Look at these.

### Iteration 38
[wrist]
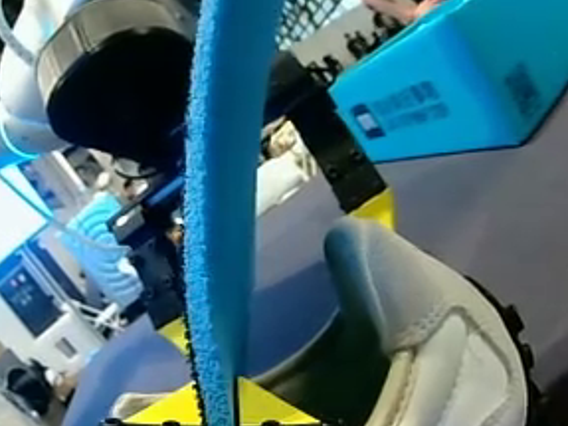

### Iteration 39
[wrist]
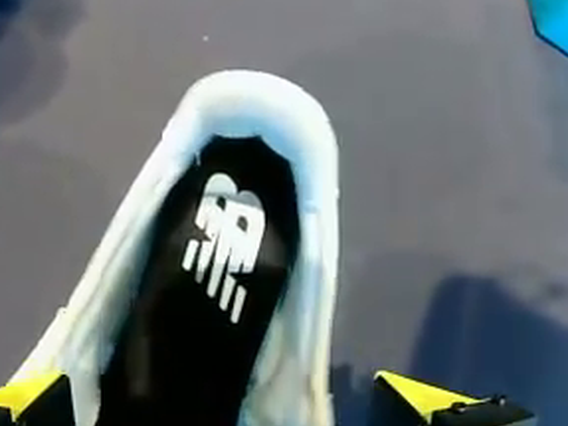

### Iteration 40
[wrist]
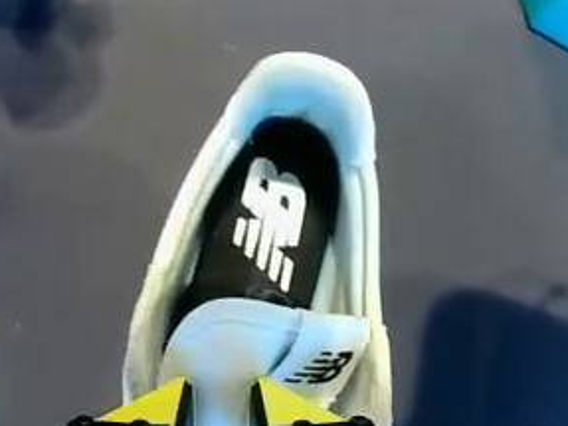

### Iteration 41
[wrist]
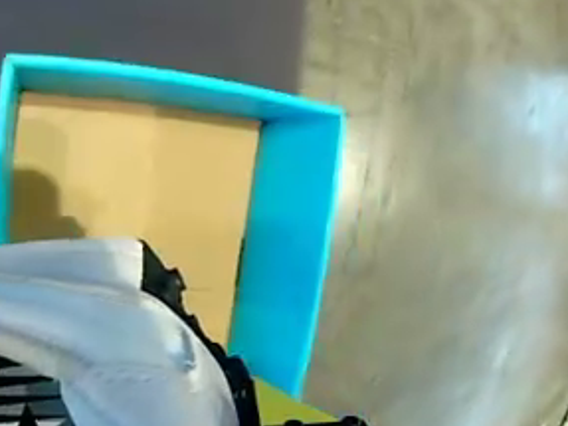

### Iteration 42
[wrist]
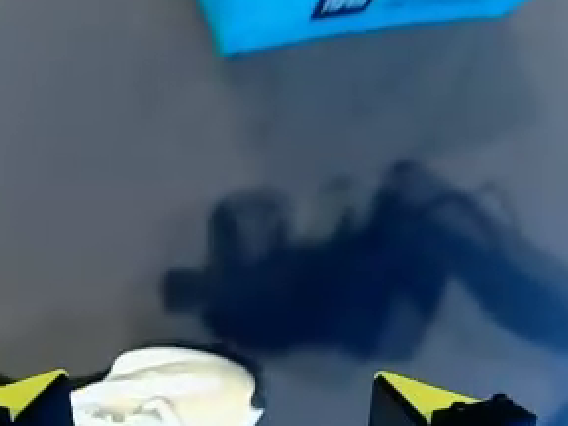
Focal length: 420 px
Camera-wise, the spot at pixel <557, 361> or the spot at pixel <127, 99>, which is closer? the spot at pixel <127, 99>
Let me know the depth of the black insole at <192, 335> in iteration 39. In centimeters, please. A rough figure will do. approx. 16cm
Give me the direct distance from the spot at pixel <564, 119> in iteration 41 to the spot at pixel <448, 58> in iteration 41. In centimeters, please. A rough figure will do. approx. 211cm
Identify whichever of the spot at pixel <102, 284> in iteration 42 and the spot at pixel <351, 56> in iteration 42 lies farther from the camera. the spot at pixel <351, 56> in iteration 42
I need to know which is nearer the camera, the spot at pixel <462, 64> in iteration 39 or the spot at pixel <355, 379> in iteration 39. the spot at pixel <355, 379> in iteration 39
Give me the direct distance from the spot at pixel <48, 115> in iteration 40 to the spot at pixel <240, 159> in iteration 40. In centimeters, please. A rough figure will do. approx. 16cm
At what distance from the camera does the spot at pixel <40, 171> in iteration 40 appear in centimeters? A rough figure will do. approx. 22cm
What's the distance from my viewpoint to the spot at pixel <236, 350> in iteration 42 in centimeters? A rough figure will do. approx. 34cm
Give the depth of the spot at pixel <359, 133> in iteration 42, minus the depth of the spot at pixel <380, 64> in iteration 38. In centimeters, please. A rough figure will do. -8cm
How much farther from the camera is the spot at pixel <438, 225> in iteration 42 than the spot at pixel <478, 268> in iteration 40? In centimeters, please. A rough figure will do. 15cm
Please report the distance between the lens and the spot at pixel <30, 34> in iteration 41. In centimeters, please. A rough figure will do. approx. 34cm
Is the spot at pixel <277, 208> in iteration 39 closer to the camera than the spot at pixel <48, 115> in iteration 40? yes
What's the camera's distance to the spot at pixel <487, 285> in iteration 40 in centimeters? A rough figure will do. approx. 25cm
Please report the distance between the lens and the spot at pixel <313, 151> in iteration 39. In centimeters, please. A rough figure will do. approx. 11cm
